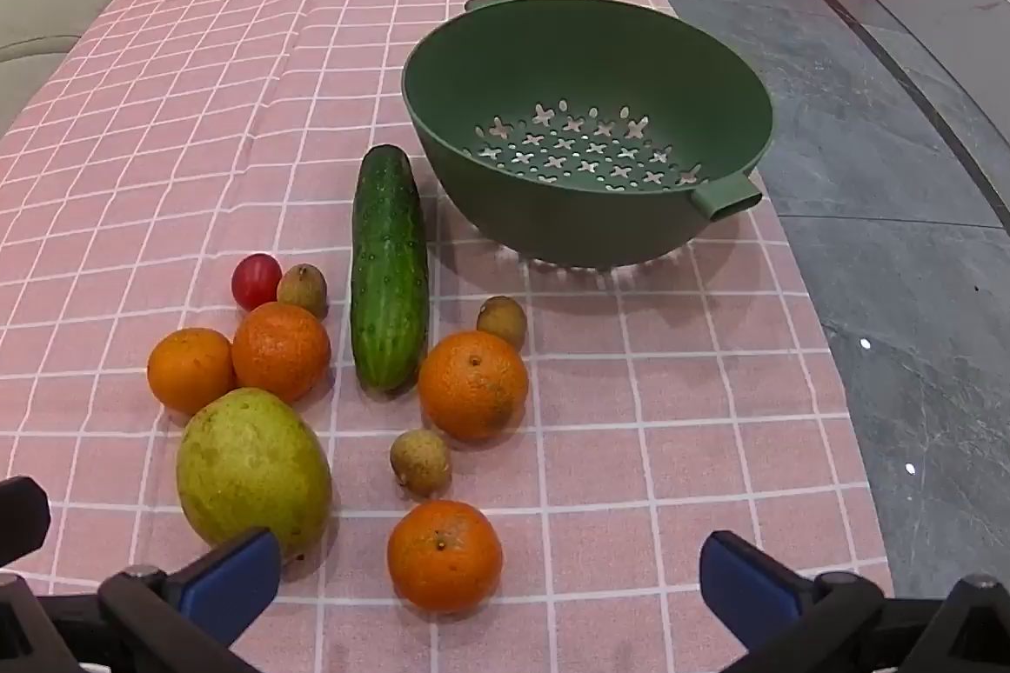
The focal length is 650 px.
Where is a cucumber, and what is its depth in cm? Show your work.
Location: (389, 265)
Opposite edges: (351, 269), (428, 269)
Span in the image = 428 - 351 = 77 px
Actual span: about 3.8 cm
Distance from the camera = focal length * actual span / span in the image = 650 * 3.8 / 77 = 32.1 cm
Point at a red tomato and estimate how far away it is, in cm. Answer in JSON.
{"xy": [256, 280], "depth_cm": 31.9}
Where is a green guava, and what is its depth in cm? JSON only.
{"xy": [254, 469], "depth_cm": 22.3}
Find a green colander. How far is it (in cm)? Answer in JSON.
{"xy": [589, 143], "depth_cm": 40.3}
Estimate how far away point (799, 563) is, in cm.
26.0
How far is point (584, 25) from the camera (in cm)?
37.4
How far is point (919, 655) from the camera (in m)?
0.061
